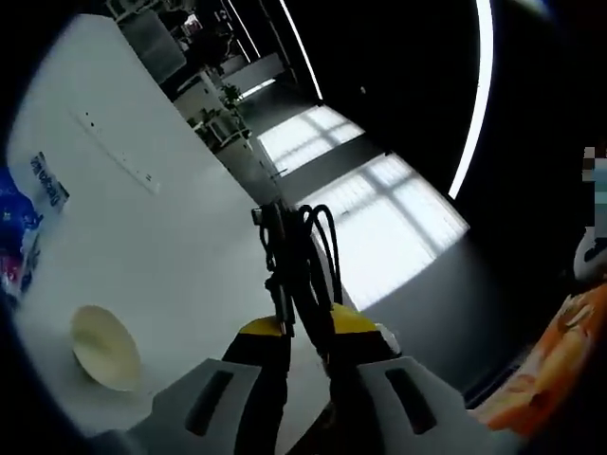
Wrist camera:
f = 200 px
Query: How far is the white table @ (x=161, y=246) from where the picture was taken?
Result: about 0.30 m
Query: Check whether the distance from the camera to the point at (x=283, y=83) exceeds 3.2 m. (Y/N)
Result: Y
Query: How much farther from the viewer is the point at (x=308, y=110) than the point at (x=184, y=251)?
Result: about 3.85 m
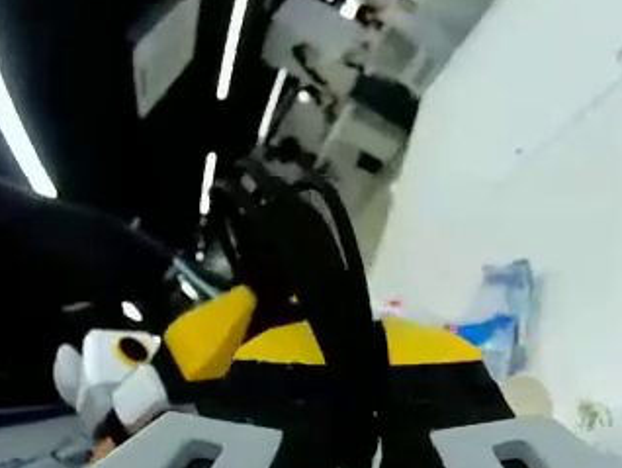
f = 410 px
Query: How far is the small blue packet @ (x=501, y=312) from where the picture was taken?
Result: about 0.39 m
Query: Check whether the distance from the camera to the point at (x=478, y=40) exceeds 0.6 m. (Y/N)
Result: Y
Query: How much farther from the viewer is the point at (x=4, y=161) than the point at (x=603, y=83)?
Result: about 1.92 m
